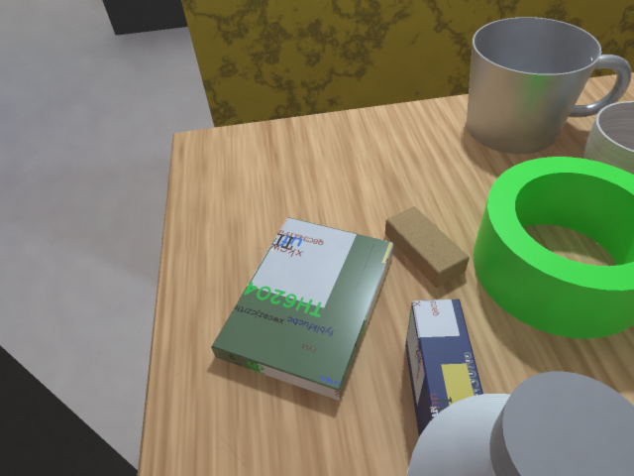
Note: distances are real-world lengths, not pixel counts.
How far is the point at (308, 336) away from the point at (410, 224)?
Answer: 107 mm.
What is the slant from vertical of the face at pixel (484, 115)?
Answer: 6 deg.
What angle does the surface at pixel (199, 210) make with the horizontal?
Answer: 0 deg.
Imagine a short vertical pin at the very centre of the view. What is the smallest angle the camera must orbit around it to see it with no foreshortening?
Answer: 48 deg.
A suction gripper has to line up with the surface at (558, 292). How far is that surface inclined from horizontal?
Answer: 90 deg.
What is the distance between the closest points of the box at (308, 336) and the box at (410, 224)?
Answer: 6 mm.
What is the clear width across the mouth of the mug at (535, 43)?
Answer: 89 mm.
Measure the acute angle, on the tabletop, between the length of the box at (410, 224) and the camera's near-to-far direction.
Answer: 26 deg.
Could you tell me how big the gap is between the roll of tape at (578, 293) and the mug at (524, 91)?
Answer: 58 mm.
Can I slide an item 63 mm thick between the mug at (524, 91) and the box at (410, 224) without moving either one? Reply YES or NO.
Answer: YES.
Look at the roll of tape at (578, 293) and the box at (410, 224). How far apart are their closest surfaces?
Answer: 7 mm.
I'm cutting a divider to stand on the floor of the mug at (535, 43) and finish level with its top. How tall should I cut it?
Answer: 68 mm.
